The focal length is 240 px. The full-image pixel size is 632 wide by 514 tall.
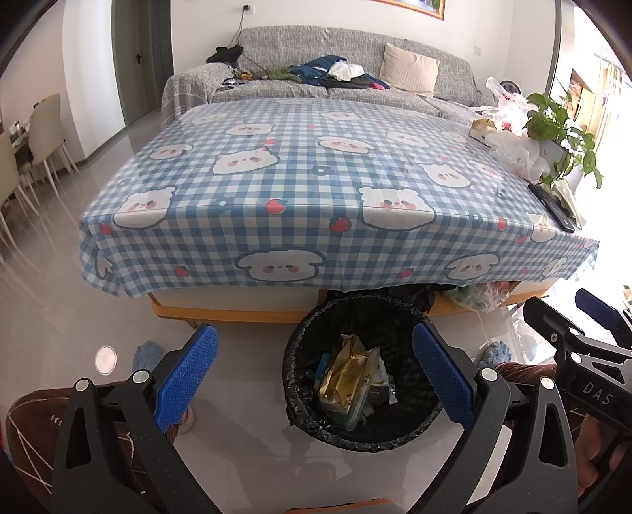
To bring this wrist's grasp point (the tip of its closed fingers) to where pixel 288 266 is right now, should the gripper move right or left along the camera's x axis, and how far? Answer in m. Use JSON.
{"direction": "left", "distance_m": 0.036}

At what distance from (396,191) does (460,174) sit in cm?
19.3

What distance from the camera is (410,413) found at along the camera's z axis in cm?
35.0

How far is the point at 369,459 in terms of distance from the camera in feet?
1.406

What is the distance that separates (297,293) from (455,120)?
1383mm

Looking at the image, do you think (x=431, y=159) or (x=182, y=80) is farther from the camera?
(x=182, y=80)

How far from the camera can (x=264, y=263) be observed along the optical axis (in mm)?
338

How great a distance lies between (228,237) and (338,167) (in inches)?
7.29

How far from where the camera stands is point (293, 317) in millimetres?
509

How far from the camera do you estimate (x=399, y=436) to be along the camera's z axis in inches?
10.96

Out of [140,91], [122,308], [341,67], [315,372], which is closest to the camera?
[315,372]

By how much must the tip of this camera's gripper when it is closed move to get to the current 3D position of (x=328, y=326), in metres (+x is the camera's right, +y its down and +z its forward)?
(0.029, 0.093, 0.322)

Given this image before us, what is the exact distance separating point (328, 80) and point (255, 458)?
1638 millimetres

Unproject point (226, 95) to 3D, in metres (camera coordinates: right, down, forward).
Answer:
(-0.455, -0.858, 1.001)

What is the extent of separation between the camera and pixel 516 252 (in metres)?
0.345

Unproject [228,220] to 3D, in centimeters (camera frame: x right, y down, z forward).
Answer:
(-10.2, -4.7, 27.4)

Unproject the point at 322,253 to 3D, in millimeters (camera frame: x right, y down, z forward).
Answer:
(11, -8, 327)

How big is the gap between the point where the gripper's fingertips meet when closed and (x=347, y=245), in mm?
199

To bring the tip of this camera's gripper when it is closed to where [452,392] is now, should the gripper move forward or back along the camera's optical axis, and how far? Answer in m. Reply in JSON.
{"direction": "back", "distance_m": 0.062}

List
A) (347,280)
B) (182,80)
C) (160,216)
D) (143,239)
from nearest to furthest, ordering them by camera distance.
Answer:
(160,216) < (143,239) < (347,280) < (182,80)

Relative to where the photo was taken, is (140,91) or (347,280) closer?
(347,280)

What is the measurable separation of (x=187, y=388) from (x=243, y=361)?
1.896ft

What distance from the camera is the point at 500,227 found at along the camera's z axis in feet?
0.976

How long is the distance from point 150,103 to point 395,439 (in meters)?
4.212

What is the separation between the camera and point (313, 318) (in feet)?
1.321

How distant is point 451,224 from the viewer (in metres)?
0.294

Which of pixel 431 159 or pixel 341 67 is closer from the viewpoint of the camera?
pixel 431 159
